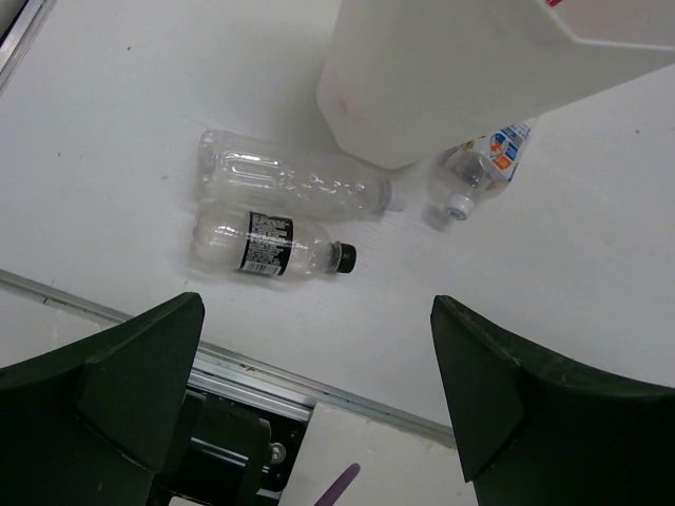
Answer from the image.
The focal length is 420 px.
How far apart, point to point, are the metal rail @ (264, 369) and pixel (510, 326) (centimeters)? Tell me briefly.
Approximately 29.8 centimeters.
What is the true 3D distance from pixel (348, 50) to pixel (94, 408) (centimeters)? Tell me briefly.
Straight line: 31.3 centimeters.
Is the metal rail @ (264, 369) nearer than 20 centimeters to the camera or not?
No.
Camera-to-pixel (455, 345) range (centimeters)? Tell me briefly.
It's roughly 12.0 centimeters from the lens.
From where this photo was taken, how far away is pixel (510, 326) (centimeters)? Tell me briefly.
I'd say 49.7 centimeters.
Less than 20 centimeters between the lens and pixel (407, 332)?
No.
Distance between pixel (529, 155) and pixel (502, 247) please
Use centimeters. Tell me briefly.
My estimate is 13.1 centimeters.
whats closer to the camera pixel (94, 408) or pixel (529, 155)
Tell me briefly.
Pixel (94, 408) is the nearer one.
